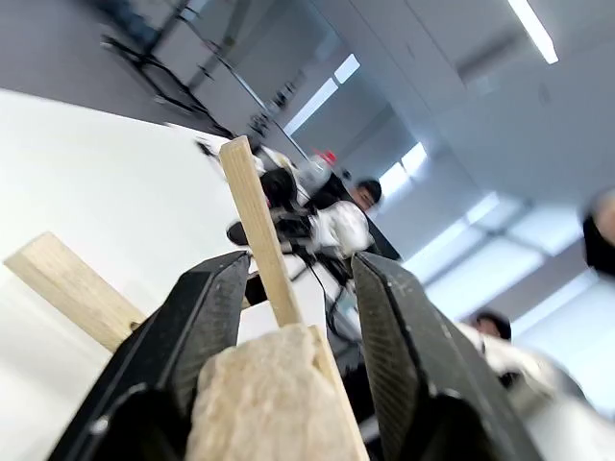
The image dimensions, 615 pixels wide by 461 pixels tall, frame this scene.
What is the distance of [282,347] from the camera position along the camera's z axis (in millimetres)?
67

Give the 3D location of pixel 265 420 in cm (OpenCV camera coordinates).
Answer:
(-0.8, 3.5, 5.9)

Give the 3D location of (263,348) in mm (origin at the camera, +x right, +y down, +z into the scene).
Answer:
(-10, 24, 67)

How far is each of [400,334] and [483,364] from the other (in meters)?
0.015

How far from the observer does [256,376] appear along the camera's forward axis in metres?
0.063

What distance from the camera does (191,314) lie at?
0.061 metres

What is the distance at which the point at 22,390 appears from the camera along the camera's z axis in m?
0.209

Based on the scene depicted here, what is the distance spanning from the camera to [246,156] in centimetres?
12.8

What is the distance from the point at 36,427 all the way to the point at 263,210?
0.774 ft

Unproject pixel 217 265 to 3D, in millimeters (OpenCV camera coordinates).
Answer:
(-24, 5, 78)

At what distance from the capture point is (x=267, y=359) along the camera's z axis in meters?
0.065

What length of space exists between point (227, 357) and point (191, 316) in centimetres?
1.3

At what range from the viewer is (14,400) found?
0.202 meters

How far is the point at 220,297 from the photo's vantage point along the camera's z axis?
73 millimetres

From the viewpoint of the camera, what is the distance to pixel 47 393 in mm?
220
